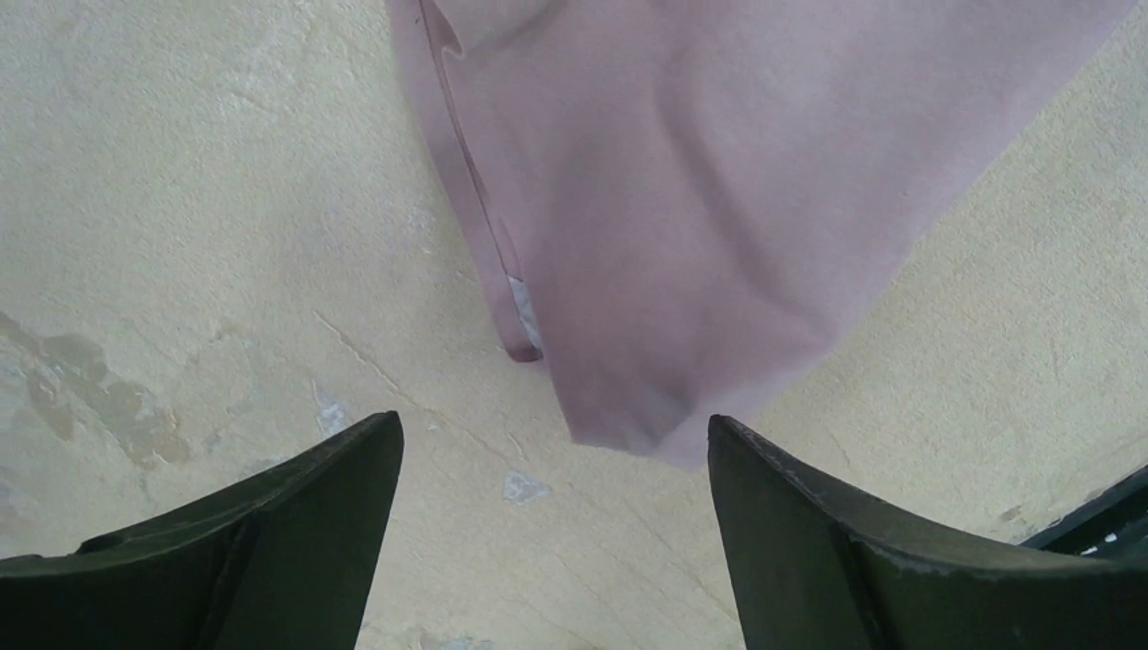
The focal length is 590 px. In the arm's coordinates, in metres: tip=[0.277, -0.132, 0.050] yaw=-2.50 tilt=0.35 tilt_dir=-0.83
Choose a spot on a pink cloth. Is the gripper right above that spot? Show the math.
Pink cloth: at (707, 156)
Spot straight below the gripper: (562, 346)
Gap right in the picture ≈ 0.039 m
Gap up in the picture ≈ 0.059 m
Picture right, in the arm's axes = (cos(yaw), sin(yaw)) = (cos(-2.50), sin(-2.50)) = (-0.801, -0.598)
Picture up, in the arm's axes = (-sin(yaw), cos(yaw)) = (0.598, -0.801)
Move = gap right × picture right + gap up × picture up = 0.039 × (-0.801, -0.598) + 0.059 × (0.598, -0.801) = (0.004, -0.071) m
Target = tip + move = (0.277, -0.132) + (0.004, -0.071) = (0.281, -0.203) m
Length of the move = √(0.004² + (-0.071)²) = 0.071 m
Lined up (within 0.02 m)? 0.071 ≥ 0.02, so no
